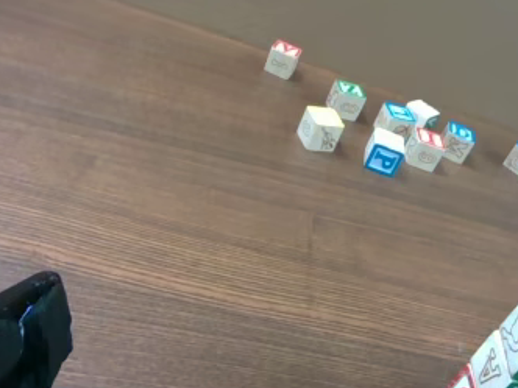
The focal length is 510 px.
(1) With 0.6 metres more along my pointing direction, would I still be short of the blue-printed cube at (384, 148)?
Solution: No
(2) so is the blue-printed cube at (384, 148) left of the tool tip or what
Solution: No
